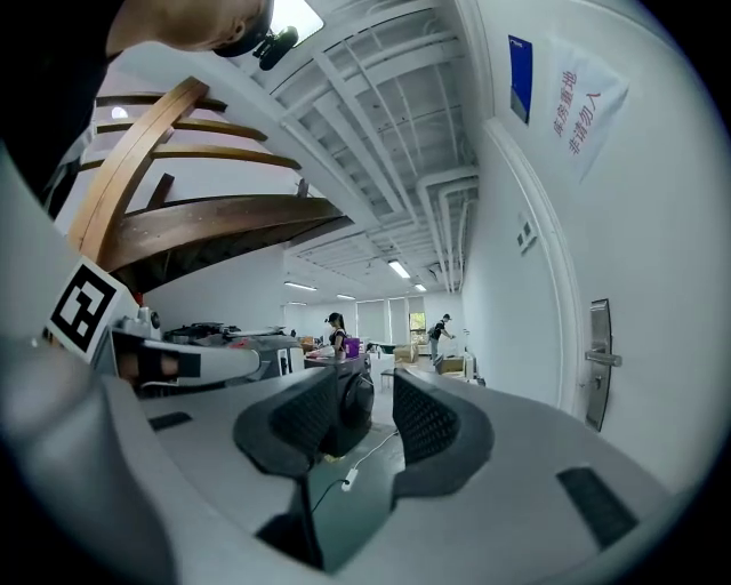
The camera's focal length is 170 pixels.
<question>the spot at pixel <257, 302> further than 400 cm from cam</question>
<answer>no</answer>
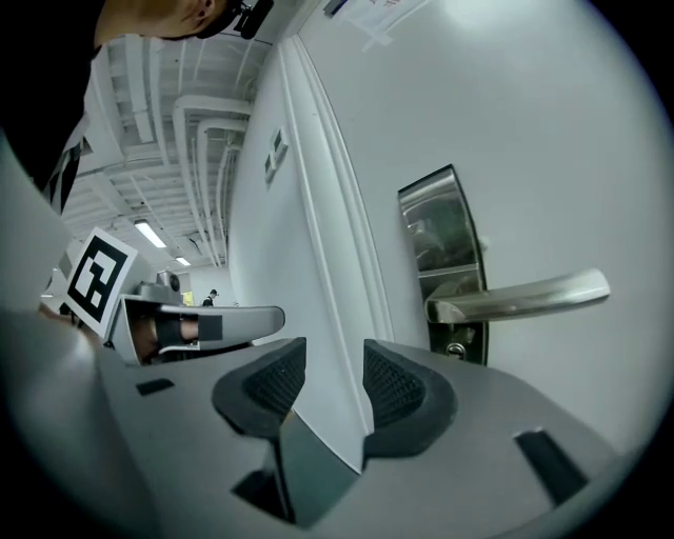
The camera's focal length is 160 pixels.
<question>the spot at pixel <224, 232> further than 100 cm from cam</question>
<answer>yes</answer>
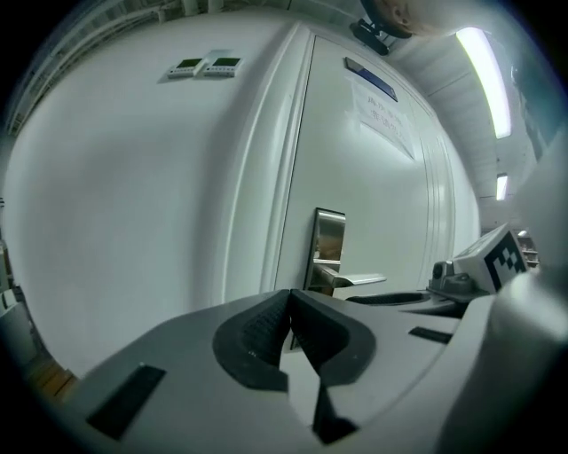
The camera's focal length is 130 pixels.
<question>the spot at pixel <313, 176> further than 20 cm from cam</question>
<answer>yes</answer>
